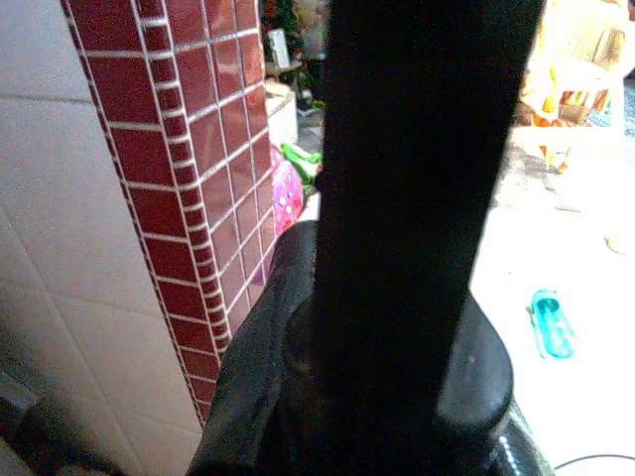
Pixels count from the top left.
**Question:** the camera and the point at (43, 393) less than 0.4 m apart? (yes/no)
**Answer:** No

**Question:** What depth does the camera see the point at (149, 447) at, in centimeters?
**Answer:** About 69.8 cm.

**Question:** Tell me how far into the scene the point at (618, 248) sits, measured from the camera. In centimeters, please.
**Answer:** Roughly 133.7 cm from the viewpoint.

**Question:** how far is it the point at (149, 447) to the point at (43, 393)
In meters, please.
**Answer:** 0.208 m

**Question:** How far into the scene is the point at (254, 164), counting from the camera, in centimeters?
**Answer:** Looks like 45.7 cm.

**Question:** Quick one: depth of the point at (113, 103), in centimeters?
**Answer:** It's 30.9 cm away.

